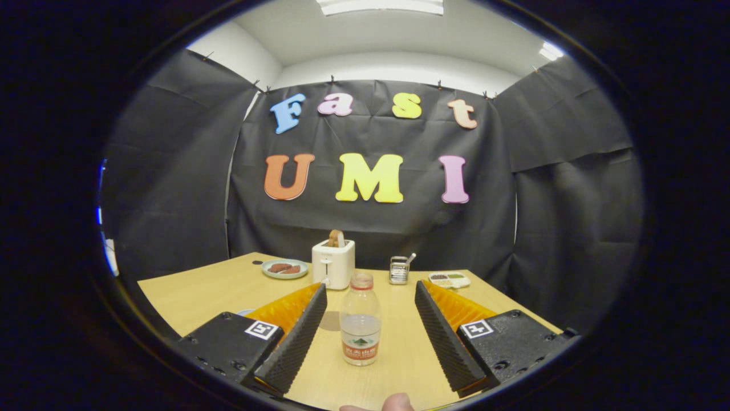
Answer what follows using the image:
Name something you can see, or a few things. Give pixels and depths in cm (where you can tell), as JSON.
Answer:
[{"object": "white divided dish", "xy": [450, 279], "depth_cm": 58.5}, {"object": "white toaster", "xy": [333, 264], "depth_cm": 56.1}, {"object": "small metal grater", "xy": [400, 270], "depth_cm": 59.9}, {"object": "small clear plastic bottle", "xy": [360, 322]}, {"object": "pale wooden table", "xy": [189, 297]}, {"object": "grey-green plate", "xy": [284, 268], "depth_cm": 63.9}]

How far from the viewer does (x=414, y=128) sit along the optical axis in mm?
964

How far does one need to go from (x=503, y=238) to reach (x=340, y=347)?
997 millimetres

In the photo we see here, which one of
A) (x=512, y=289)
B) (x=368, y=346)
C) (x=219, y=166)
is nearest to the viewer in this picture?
(x=368, y=346)

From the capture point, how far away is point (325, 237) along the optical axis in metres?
0.891

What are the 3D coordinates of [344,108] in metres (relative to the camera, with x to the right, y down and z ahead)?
(-0.167, -0.766, 1.013)

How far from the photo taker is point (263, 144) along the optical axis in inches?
40.49

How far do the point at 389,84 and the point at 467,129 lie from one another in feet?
2.166

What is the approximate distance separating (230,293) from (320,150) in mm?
905

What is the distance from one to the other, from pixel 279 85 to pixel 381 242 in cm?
174.4

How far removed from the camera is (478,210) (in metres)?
0.868

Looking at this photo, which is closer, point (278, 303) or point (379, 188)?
point (278, 303)

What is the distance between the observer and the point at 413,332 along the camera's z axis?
31.2cm

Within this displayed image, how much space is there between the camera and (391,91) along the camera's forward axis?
39.67 inches

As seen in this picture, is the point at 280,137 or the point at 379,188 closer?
the point at 379,188

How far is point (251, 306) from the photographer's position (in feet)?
1.124

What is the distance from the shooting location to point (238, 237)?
3.119ft

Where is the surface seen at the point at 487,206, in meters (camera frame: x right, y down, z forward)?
(0.629, -0.040, 0.867)
